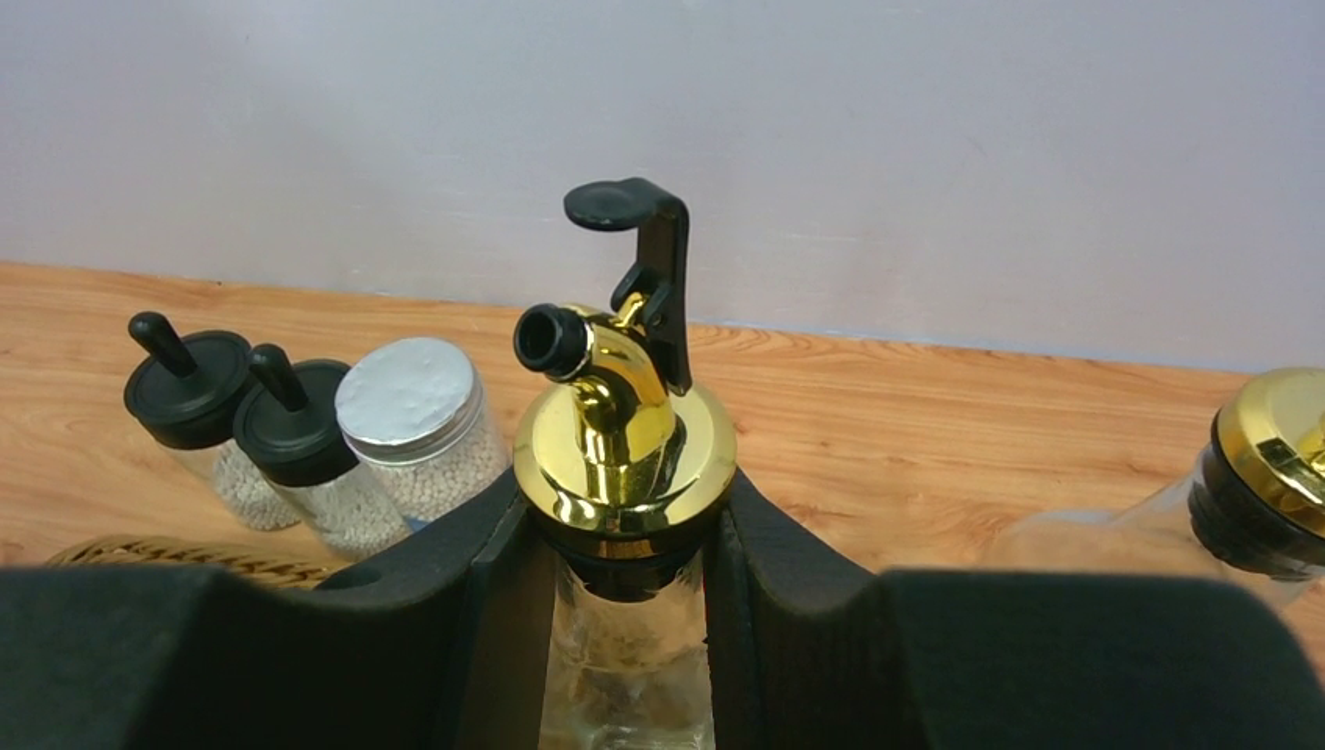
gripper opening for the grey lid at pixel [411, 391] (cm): 5.5
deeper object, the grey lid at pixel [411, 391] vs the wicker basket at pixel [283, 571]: wicker basket
